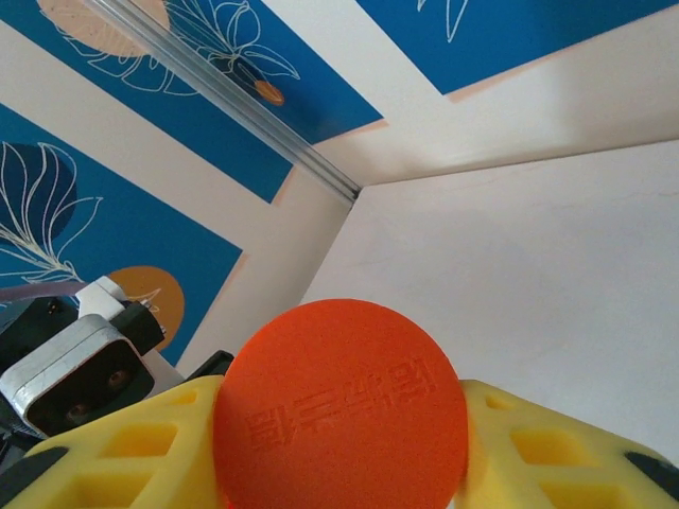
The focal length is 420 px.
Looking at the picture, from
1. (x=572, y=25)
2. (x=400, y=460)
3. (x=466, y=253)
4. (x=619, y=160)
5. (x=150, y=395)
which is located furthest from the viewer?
(x=466, y=253)

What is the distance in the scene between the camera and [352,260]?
0.741 m

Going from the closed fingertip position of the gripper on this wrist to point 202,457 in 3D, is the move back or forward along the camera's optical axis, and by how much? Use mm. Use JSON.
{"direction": "back", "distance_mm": 23}

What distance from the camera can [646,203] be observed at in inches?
15.07

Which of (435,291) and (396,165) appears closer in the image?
(435,291)

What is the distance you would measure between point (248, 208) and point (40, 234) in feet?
1.136

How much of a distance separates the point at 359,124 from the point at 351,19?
211 mm

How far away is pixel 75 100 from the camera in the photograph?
2.202ft

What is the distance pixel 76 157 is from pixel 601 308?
757mm

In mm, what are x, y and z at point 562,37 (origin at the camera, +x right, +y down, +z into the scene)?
(204, -196, 374)

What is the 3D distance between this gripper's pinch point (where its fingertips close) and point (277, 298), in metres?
0.783

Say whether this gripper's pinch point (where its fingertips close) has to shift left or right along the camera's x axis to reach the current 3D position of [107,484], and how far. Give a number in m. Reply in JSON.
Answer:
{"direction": "left", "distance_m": 0.033}

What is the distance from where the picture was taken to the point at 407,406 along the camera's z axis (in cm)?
8.2

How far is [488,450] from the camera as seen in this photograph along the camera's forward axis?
0.068 metres

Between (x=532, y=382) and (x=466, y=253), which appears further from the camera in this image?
(x=466, y=253)

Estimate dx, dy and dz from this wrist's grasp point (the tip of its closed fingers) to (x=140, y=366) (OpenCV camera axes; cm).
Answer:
(-8.6, 1.5, 8.4)

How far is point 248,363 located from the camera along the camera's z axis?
86 mm

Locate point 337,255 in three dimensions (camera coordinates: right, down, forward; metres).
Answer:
(0.001, 0.001, 0.794)

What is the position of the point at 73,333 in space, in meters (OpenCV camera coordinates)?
(-0.106, 0.032, 0.166)

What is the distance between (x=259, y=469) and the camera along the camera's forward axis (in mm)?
77

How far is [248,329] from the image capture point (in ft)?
2.743

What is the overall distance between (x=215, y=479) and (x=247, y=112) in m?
0.795

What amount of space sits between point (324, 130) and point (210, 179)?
232 mm

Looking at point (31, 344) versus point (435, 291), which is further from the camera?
point (435, 291)

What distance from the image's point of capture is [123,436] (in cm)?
7.1

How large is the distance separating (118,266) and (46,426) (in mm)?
621

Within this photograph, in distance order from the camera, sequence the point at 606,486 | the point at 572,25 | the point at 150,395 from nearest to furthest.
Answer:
the point at 606,486 → the point at 150,395 → the point at 572,25
